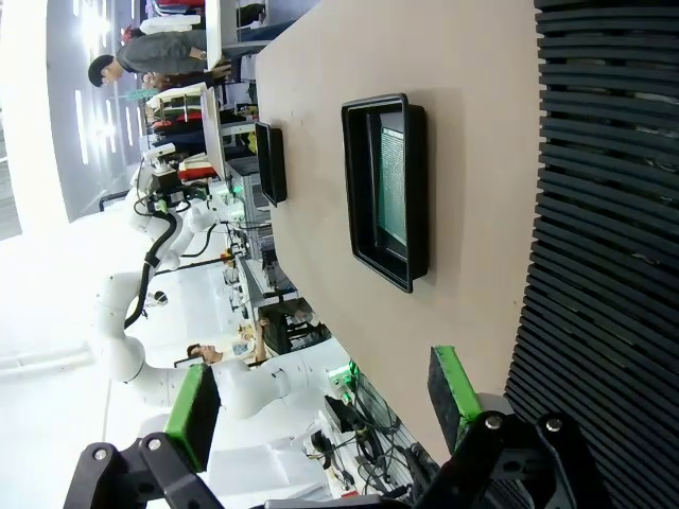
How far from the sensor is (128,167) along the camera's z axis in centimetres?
624.8

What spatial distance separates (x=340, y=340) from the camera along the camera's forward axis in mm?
712

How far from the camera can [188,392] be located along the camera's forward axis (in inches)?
4.29

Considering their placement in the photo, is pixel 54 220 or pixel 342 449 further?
pixel 54 220

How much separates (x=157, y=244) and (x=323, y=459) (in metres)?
0.93

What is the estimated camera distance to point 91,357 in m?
3.92

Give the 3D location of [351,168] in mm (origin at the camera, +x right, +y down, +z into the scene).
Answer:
(13, -111, 445)

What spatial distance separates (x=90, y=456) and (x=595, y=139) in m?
0.25

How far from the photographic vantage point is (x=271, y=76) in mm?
786

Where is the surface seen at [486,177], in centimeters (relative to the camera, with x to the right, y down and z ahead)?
(11.4, -6.6, 28.2)

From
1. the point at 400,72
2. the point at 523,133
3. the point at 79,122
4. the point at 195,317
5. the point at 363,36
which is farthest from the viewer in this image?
the point at 79,122

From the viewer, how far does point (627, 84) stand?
13.5cm

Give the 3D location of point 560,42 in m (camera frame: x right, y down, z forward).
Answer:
(0.121, -0.121, 0.163)

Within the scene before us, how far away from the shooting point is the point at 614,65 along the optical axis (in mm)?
143

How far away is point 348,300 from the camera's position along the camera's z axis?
2.059 ft

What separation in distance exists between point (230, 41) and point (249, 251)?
1533 mm

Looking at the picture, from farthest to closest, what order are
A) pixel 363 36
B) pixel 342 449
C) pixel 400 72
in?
pixel 342 449
pixel 363 36
pixel 400 72

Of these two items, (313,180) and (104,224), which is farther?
(104,224)

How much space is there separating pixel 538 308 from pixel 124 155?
24.450 ft

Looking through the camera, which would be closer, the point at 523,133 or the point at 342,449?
the point at 523,133

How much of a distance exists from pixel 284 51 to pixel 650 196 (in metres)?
0.70

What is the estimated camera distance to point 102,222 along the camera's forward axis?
3.62 m

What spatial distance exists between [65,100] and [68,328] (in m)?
2.68
